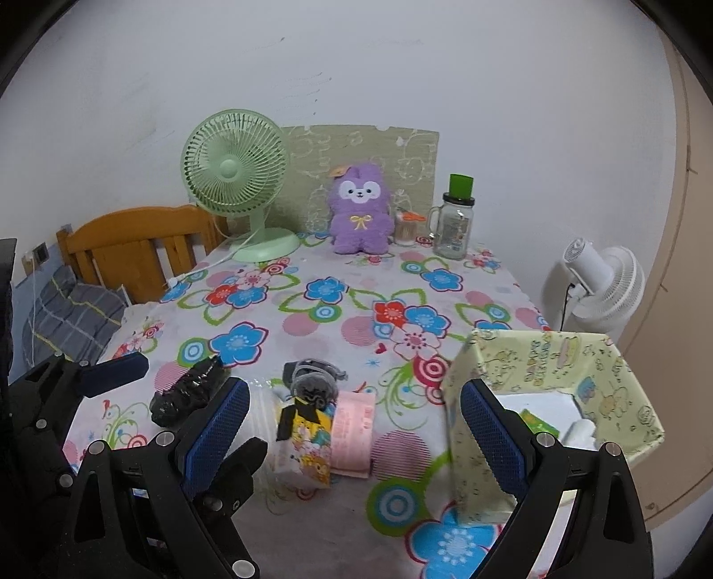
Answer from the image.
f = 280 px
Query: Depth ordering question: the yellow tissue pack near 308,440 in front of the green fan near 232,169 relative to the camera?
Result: yes
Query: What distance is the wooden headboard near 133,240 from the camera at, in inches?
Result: 26.8 in
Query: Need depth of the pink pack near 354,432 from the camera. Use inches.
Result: 9.5 in
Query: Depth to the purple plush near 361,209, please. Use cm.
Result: 56.1 cm
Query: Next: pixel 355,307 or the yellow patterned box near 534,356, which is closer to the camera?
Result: the yellow patterned box near 534,356
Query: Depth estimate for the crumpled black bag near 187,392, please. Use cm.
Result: 24.8 cm
